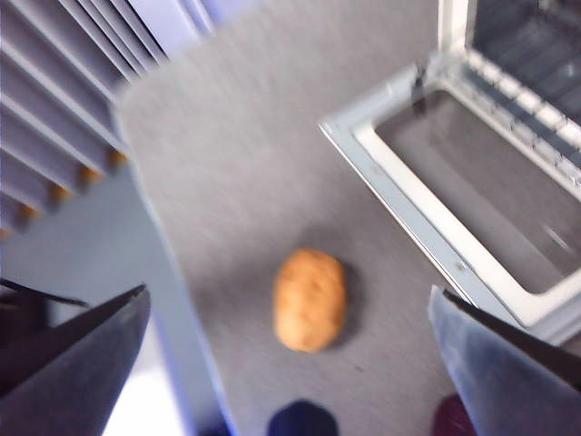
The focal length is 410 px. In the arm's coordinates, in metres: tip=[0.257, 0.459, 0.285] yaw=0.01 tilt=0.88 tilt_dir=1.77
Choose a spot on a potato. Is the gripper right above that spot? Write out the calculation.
Potato: at (310, 300)
Going straight down, the gripper lands at: (363, 384)
Error right in the picture ≈ -0.036 m
Error up in the picture ≈ 0.062 m
Picture right, in the arm's axes = (cos(yaw), sin(yaw)) = (cos(0.01), sin(0.01)) = (1.000, 0.010)
Picture up, in the arm's axes = (-sin(yaw), cos(yaw)) = (-0.010, 1.000)
Move = error right × picture right + error up × picture up = -0.036 × (1.000, 0.010) + 0.062 × (-0.010, 1.000) = (-0.037, 0.062) m
Goal = tip + move = (0.257, 0.459) + (-0.037, 0.062) = (0.220, 0.521) m
Distance to move = √((-0.037)² + 0.062²) = 0.072 m
Lined up (within 0.02 m)? 0.072 ≥ 0.02, so no
